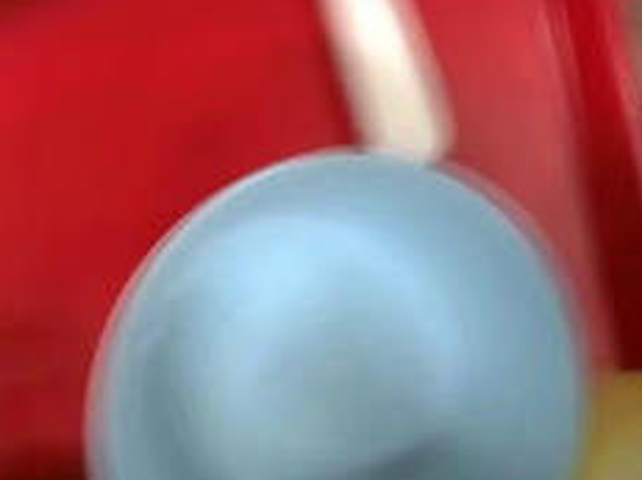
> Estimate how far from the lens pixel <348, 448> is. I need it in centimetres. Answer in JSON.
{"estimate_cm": 25.1}
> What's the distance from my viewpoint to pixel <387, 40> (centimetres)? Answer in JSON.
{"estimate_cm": 25.3}
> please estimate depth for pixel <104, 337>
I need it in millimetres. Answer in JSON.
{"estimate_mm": 230}
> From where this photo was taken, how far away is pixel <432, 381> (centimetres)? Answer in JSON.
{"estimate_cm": 25.3}
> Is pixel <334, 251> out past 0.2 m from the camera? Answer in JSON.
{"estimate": true}
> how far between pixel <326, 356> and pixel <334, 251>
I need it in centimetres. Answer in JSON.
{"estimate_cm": 2.9}
